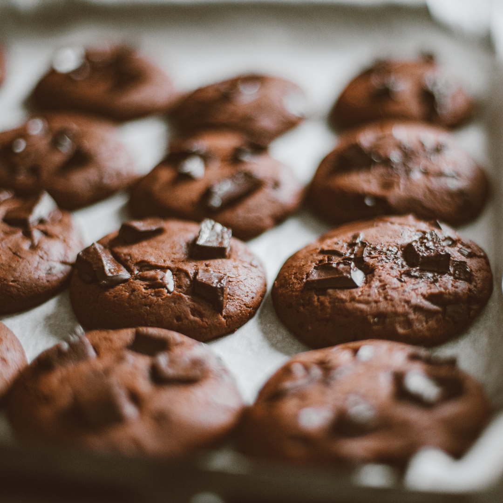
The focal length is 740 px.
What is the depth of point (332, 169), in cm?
33.2
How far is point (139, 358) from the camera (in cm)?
24.2
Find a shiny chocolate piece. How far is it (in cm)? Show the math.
Position in the image: (335, 276)
Endpoints: (306, 278), (364, 274)
Apparent size = √((364 - 306)² + (278 - 274)²) = 58 px
True size ≈ 2.1 cm
Depth = focal length · true size / apparent size = 740 · 2.1 / 58 = 26.8 cm
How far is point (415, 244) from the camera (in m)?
0.275
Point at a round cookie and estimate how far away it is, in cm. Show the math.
Position in the image: (364, 406)
Endpoints: (244, 416), (485, 398)
Apparent size = √((485 - 244)² + (416 - 398)²) = 242 px
True size ≈ 7.2 cm
Depth = focal length · true size / apparent size = 740 · 7.2 / 242 = 22.0 cm
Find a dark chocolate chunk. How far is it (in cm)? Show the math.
Position in the image: (103, 401)
Endpoints: (77, 388), (136, 417)
Apparent size = √((136 - 77)² + (417 - 388)²) = 66 px
True size ≈ 2.0 cm
Depth = focal length · true size / apparent size = 740 · 2.0 / 66 = 22.4 cm
